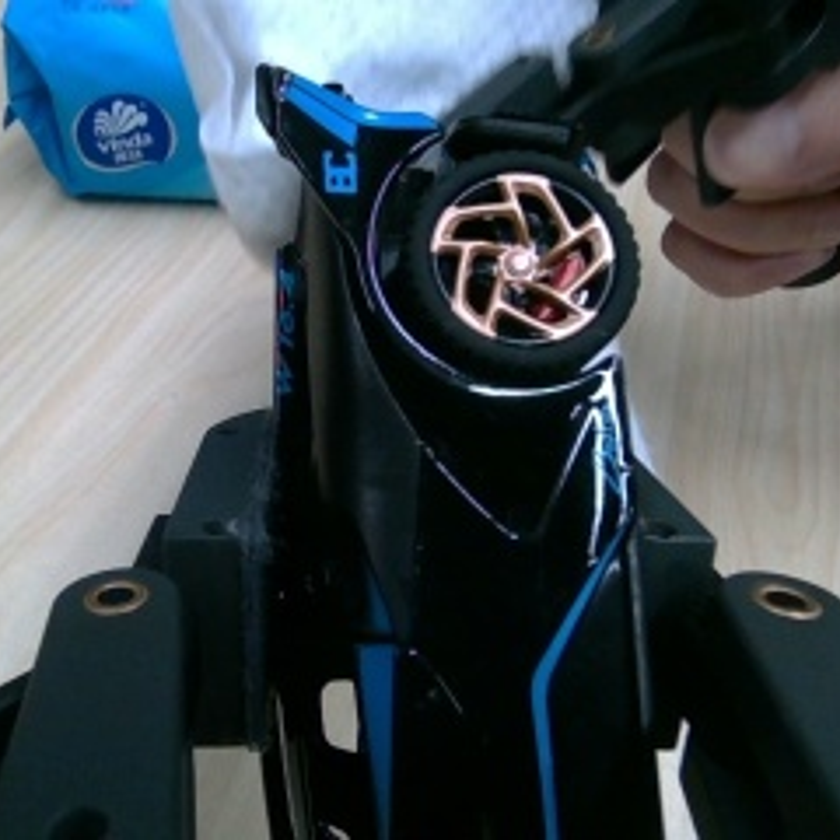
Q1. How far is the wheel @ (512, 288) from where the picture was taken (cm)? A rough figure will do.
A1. The wheel @ (512, 288) sits 7 cm from the camera.

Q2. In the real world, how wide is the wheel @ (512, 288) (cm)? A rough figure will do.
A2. In reality, the wheel @ (512, 288) is 2 cm wide.

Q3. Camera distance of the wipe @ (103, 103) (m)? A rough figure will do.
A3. Measured from the camera, the wipe @ (103, 103) is 0.26 m away.

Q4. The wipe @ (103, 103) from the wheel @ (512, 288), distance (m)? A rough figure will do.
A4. Measured in 3D, the distance from the wipe @ (103, 103) to the wheel @ (512, 288) is 0.24 m.

